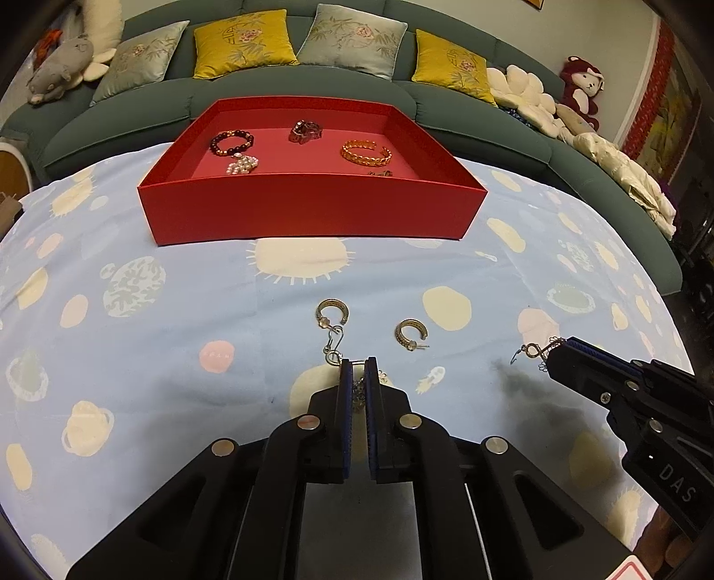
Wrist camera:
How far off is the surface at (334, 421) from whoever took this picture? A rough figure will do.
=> ~8cm
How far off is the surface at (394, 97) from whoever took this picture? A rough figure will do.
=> ~71cm
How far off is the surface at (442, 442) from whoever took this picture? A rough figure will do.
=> ~7cm
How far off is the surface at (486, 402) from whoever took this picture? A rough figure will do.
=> ~13cm
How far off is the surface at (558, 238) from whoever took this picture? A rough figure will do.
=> ~28cm
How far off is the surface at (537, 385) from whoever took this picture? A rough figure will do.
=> ~15cm
